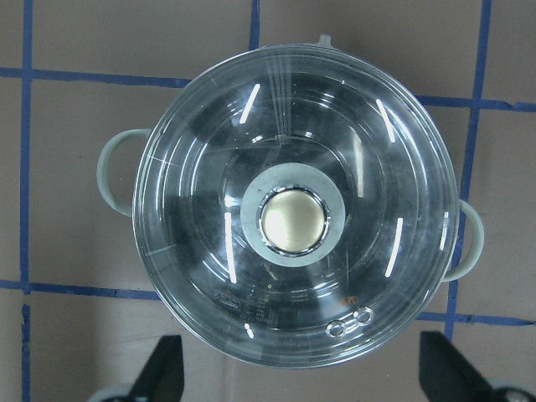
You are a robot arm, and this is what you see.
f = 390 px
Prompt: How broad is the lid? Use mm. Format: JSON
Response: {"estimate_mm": 243}

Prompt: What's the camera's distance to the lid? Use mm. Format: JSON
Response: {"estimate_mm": 232}

